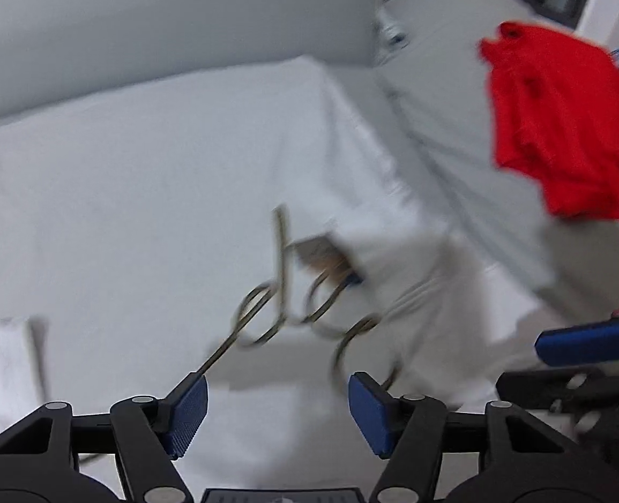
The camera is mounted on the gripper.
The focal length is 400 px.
Input: From where the camera stands, is the sofa backrest at pixel (118, 17) or the white T-shirt at pixel (150, 188) closer?
Output: the white T-shirt
Input: The spot at (340, 362) vs the folded red garment at pixel (584, 129): is the first one nearer the camera?
Output: yep
Input: Give the depth of the spot at (434, 342) relative to the camera.
Output: 21.0cm
Input: Quick check: how far is the spot at (241, 211) from the sofa backrest at pixel (118, 17)?
Output: 36.6cm
Input: Is the spot at (65, 325) less than 40cm away from where the picture was taken?
Output: yep
Input: Does the spot at (606, 240) lie beyond 49cm of the camera?
Output: nope
Input: Length of the straight line joining the folded red garment at pixel (584, 129) and the white T-shirt at pixel (150, 188)?
Output: 39.3cm
